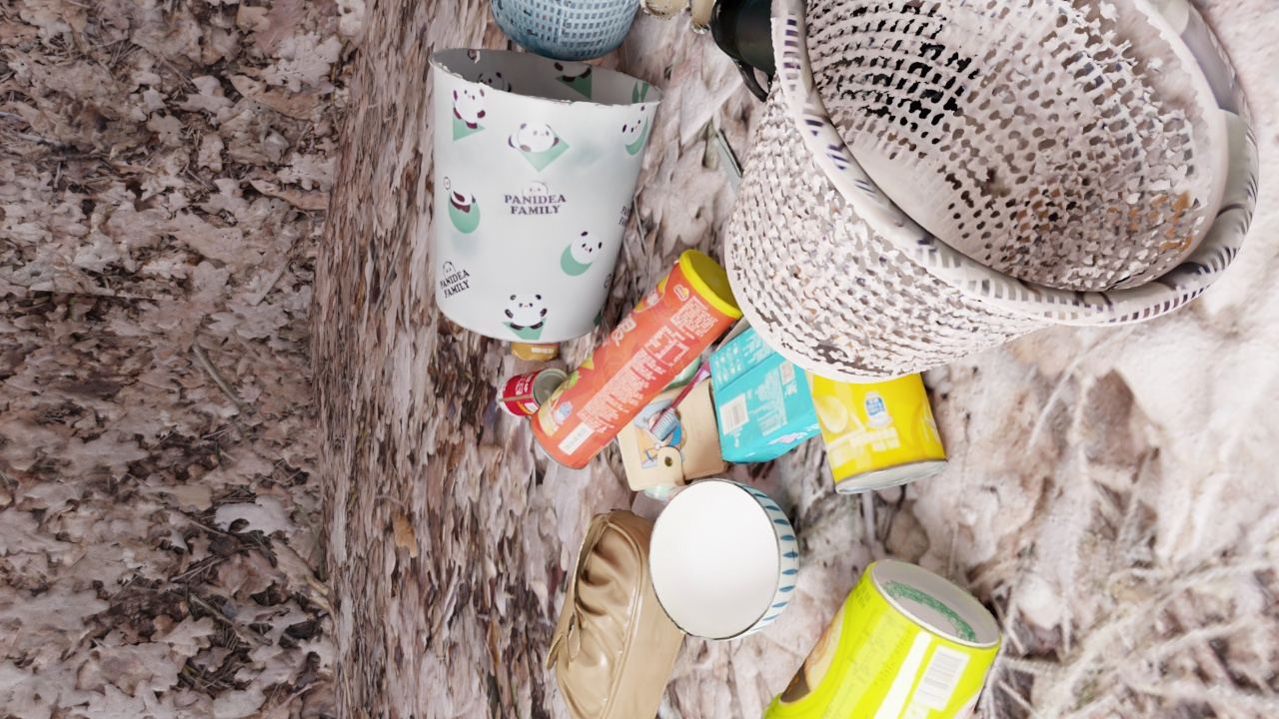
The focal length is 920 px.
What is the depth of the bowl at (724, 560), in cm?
68.9
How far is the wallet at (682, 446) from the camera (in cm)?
81.2
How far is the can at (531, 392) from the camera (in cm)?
112.9
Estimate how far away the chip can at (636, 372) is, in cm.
79.0
